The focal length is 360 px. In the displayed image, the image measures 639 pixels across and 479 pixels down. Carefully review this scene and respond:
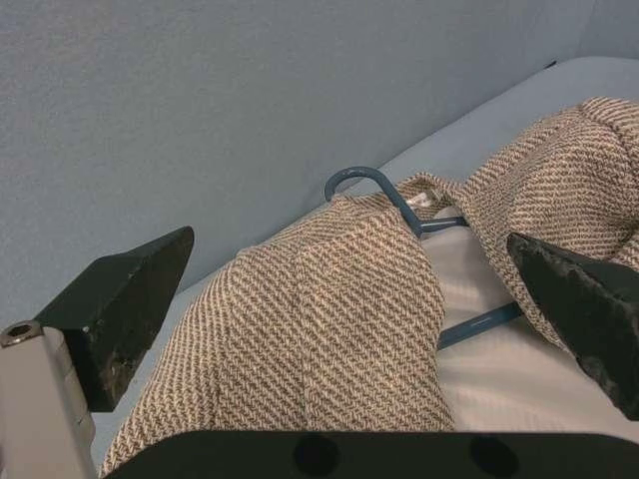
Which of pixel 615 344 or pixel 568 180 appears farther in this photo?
pixel 568 180

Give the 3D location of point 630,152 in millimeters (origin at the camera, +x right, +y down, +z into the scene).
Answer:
(171, -45, 194)

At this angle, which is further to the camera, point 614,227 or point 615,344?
point 614,227

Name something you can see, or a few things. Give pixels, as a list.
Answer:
- blue hanger (401, 209)

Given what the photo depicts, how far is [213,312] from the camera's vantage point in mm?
187

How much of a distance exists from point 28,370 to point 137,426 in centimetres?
11.7

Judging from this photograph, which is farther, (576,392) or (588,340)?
(576,392)

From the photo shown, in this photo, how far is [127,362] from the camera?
3.37 inches

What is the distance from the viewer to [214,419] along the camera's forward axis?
0.165m

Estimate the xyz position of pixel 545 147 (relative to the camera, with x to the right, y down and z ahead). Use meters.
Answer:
(0.140, -0.053, 0.214)

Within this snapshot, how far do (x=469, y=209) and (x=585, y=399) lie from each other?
0.123m

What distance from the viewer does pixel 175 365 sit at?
177mm

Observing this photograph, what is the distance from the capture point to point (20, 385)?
0.064 m

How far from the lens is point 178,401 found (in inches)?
6.53

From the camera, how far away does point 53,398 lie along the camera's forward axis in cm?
6.3

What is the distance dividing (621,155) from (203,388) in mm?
249

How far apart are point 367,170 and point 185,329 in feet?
0.688

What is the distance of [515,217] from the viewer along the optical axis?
20.6 cm
